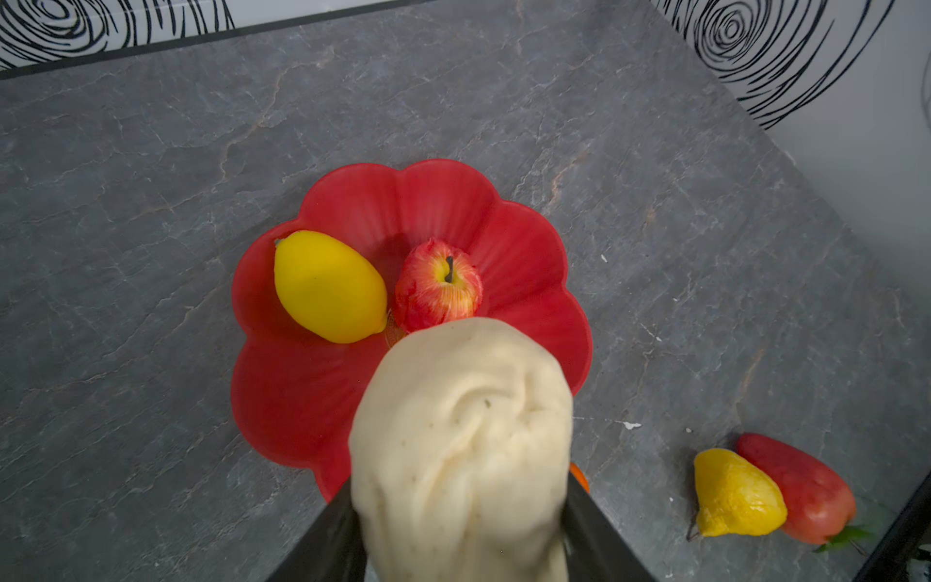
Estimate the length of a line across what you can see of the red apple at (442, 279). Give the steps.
Physical span: about 6.1 cm
Edge pixels: (394, 292), (477, 271)
Span in the image = sqrt((477 - 394)^2 + (292 - 271)^2) = 86 px
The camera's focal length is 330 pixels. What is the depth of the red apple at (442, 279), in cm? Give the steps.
Depth = focal length * physical span / span in the image = 330 * 6.1 / 86 = 23.4 cm
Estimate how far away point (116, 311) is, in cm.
24.9
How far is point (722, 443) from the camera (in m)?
0.292
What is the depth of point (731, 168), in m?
0.411
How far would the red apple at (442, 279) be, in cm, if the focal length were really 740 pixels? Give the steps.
Depth = focal length * physical span / span in the image = 740 * 6.1 / 86 = 52.5 cm
